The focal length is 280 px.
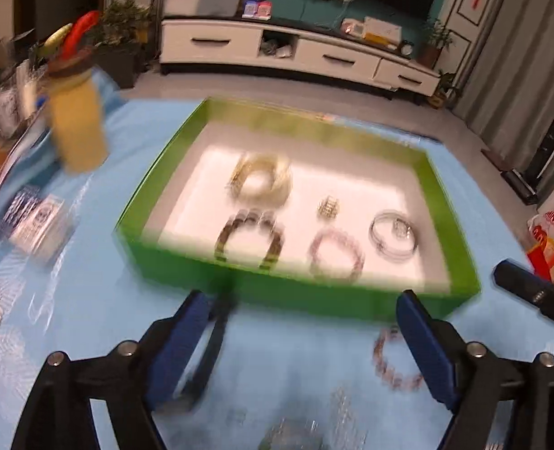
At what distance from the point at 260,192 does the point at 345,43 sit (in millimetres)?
1721

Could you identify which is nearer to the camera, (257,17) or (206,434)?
(206,434)

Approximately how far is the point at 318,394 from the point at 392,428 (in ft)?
0.231

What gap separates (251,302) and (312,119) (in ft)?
0.685

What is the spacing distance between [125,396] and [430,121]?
2322 millimetres

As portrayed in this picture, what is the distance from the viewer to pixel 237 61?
1.491m

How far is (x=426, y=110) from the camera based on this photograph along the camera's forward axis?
2002 millimetres

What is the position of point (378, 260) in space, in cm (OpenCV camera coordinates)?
(10.3, 3.6, 27.0)

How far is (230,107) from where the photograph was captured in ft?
0.971

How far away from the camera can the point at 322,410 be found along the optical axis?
0.559ft

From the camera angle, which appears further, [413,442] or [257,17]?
[257,17]

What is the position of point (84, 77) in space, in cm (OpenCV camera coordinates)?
(-20.9, -15.2, 21.0)

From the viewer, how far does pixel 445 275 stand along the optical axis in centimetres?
22.3

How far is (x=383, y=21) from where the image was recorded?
1.574 meters

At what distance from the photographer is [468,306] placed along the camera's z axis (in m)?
0.249

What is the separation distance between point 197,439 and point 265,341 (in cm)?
9.5

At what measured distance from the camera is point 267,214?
0.929 ft

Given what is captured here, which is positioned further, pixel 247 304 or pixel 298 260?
pixel 298 260

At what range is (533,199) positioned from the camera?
135.1 centimetres

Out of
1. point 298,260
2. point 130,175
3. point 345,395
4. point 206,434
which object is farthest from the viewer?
point 130,175

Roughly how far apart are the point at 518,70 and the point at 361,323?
258.9 cm

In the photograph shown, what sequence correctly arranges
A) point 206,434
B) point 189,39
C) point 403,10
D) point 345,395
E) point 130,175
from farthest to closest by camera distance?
point 403,10, point 189,39, point 130,175, point 345,395, point 206,434

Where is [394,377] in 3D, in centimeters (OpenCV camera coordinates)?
(9.6, 13.0, 19.2)
